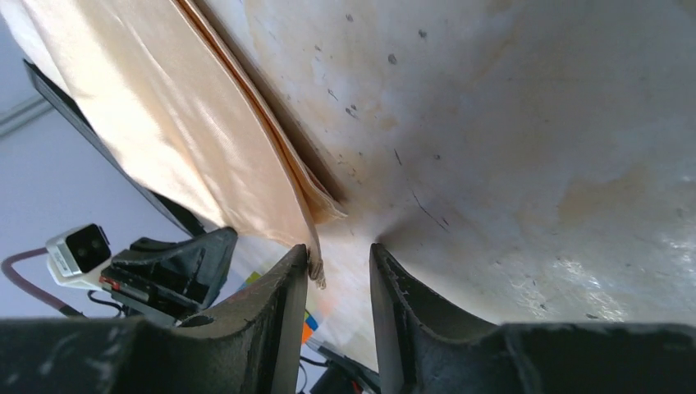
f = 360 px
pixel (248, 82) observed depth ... 12cm.
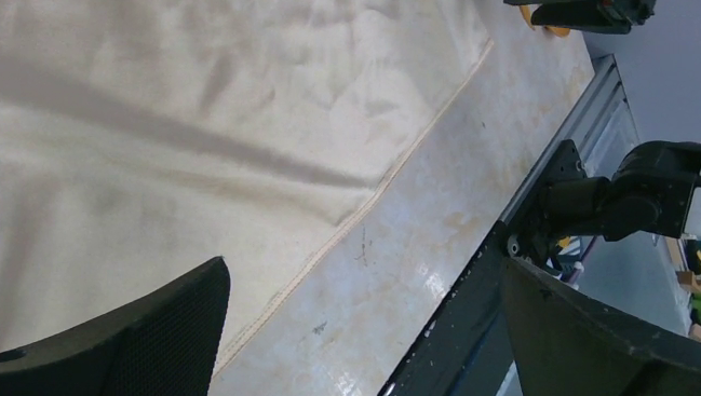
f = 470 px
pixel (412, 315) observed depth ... 38cm.
